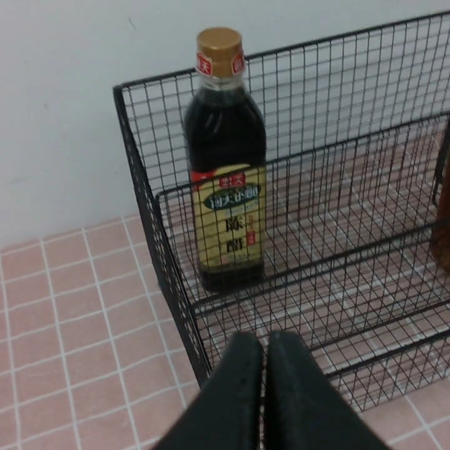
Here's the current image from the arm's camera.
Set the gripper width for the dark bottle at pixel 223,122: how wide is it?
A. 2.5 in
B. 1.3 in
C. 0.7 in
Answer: A
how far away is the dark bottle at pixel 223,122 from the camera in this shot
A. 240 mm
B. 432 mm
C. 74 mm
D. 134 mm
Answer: B
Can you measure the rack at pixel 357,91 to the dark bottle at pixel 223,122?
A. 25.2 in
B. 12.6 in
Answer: B
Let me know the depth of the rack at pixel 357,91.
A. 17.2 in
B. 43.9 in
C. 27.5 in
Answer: C
